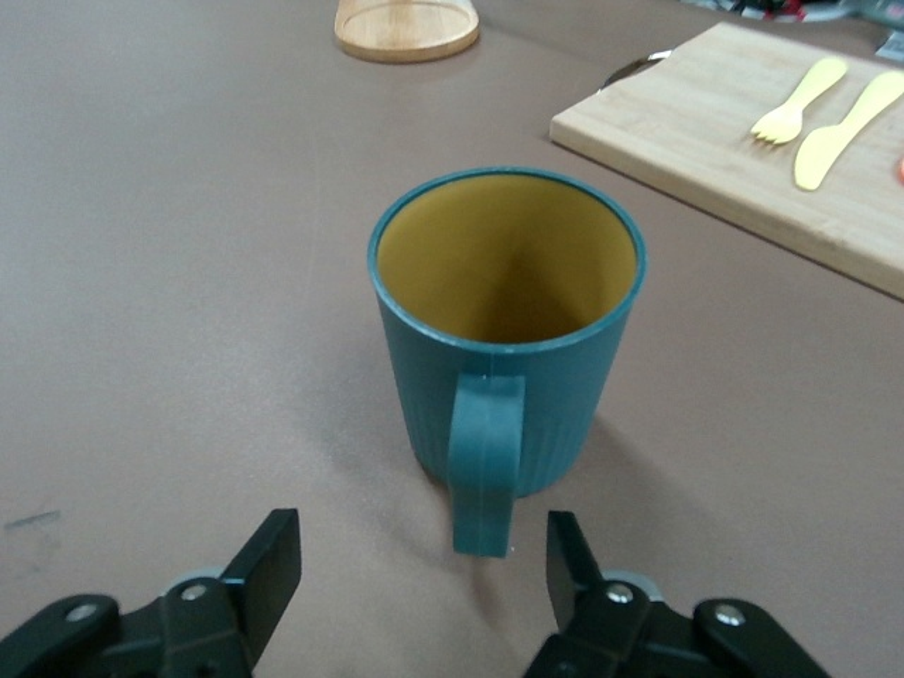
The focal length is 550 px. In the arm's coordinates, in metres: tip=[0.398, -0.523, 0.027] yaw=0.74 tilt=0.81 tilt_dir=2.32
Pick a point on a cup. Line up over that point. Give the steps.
Cup: at (506, 269)
Spot straight below the gripper: (429, 591)
Error right in the picture ≈ 0.032 m
Error up in the picture ≈ 0.105 m
Picture right, in the arm's axes = (cos(yaw), sin(yaw)) = (cos(0.74), sin(0.74)) = (0.738, 0.674)
Picture up, in the arm's axes = (-sin(yaw), cos(yaw)) = (-0.674, 0.738)
Move = error right × picture right + error up × picture up = 0.032 × (0.738, 0.674) + 0.105 × (-0.674, 0.738) = (-0.047, 0.099) m
Target = tip + move = (0.398, -0.523) + (-0.047, 0.099) = (0.351, -0.424) m
Length of the move = √((-0.047)² + 0.099²) = 0.110 m
Lined up already (within 0.02 m)? 0.110 ≥ 0.02, so no
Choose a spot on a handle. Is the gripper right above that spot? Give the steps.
Handle: at (488, 413)
Spot straight below the gripper: (429, 591)
Error right in the picture ≈ 0.020 m
Error up in the picture ≈ 0.016 m
Picture right, in the arm's axes = (cos(yaw), sin(yaw)) = (cos(0.74), sin(0.74)) = (0.738, 0.674)
Picture up, in the arm's axes = (-sin(yaw), cos(yaw)) = (-0.674, 0.738)
Move = error right × picture right + error up × picture up = 0.020 × (0.738, 0.674) + 0.016 × (-0.674, 0.738) = (0.004, 0.025) m
Target = tip + move = (0.398, -0.523) + (0.004, 0.025) = (0.402, -0.498) m
Length of the move = √(0.004² + 0.025²) = 0.025 m
Lined up (within 0.02 m)? 0.025 ≥ 0.02, so no
